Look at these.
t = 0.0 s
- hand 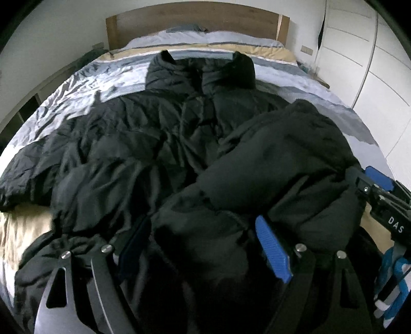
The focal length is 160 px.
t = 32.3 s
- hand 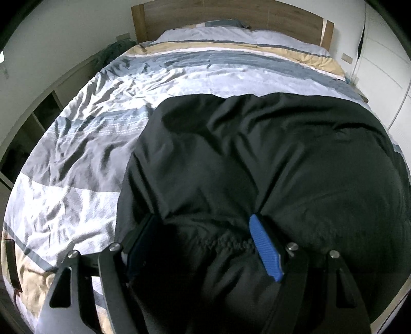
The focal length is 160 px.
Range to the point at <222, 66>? I'd estimate 21.5 inches.
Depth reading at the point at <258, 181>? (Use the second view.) 5.3 inches.
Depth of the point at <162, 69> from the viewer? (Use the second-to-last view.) I'd estimate 13.4 inches.
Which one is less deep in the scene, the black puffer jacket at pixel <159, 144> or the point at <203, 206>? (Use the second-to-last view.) The point at <203, 206> sits closer.
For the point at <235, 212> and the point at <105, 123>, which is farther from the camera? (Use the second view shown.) The point at <105, 123> is further.
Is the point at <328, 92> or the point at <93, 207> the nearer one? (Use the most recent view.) Should be the point at <93, 207>.
